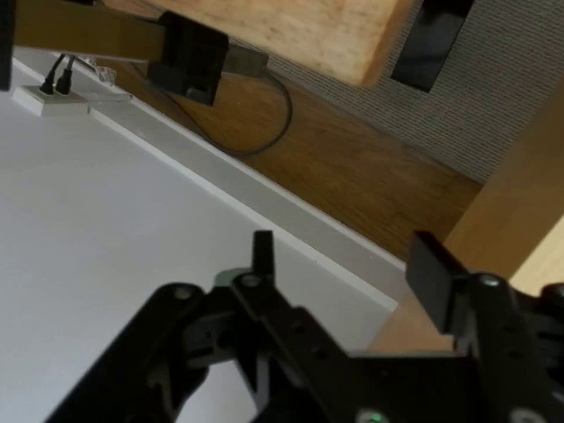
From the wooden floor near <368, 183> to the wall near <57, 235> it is 58.9 cm.
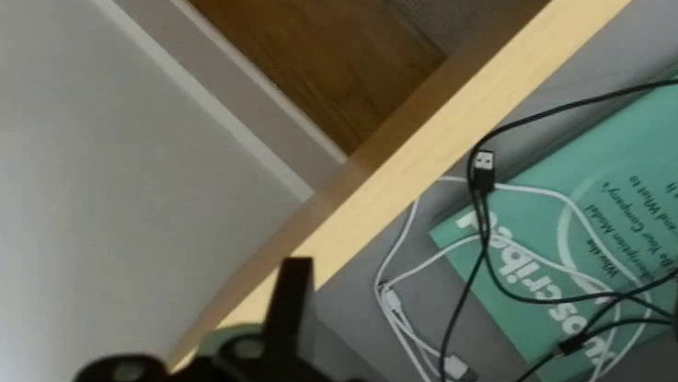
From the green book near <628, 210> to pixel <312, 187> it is 52.0 cm.
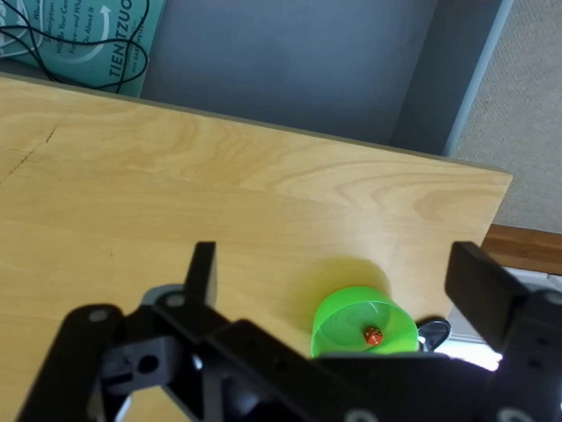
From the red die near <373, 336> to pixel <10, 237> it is 41.5 cm.
